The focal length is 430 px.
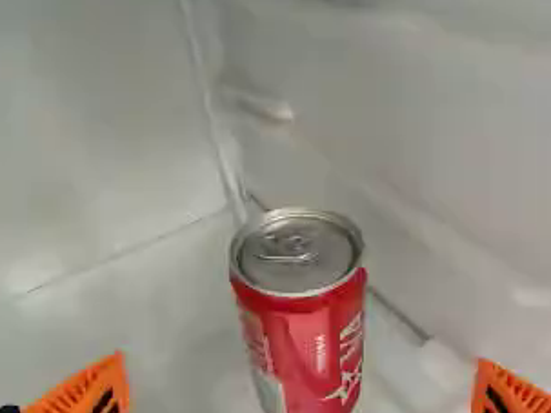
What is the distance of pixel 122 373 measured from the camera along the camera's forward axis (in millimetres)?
166

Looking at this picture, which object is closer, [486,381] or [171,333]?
[486,381]

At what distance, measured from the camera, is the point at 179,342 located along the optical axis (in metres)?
0.418

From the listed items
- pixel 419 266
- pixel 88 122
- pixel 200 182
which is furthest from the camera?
pixel 200 182

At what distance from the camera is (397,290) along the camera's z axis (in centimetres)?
25.6

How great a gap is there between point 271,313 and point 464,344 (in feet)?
0.417

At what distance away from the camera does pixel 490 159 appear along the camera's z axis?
17.1 centimetres

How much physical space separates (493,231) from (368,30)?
105mm

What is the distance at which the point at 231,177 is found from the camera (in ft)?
1.274

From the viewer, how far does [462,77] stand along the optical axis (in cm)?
16.9

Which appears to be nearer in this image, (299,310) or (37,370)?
(299,310)

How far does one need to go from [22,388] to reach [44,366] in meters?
0.024

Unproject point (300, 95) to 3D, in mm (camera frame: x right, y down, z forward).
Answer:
(16, -63, 267)

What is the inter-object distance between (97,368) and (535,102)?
0.600ft

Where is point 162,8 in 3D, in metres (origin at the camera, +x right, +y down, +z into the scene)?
(-0.075, -0.132, 0.324)

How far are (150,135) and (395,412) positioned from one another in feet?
0.926

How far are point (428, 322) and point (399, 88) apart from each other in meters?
0.131

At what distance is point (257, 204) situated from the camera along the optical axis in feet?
1.260

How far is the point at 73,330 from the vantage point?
362mm

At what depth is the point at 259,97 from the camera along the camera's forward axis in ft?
1.015

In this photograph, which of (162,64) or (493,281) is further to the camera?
(162,64)

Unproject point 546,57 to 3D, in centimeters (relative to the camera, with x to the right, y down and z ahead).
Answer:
(8.7, -4.7, 14.0)

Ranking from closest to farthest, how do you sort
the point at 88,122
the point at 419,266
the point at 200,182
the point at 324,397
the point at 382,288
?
1. the point at 324,397
2. the point at 419,266
3. the point at 382,288
4. the point at 88,122
5. the point at 200,182
